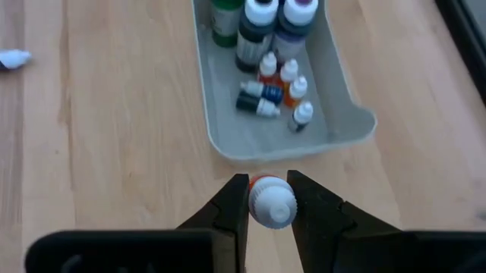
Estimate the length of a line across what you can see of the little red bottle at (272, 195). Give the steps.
Physical span ≈ 1.9 cm
Endpoints: (272, 176), (272, 228)
Span in pixels = 228 − 176 = 52 px
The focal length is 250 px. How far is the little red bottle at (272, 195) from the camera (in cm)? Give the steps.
Depth = focal length × physical span / span in pixels = 250 × 1.9 / 52 = 9.1 cm
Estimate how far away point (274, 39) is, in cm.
24.6
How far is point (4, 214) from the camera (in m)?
0.234
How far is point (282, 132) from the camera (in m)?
0.276
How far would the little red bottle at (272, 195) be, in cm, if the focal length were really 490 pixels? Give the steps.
Depth = focal length × physical span / span in pixels = 490 × 1.9 / 52 = 17.9 cm
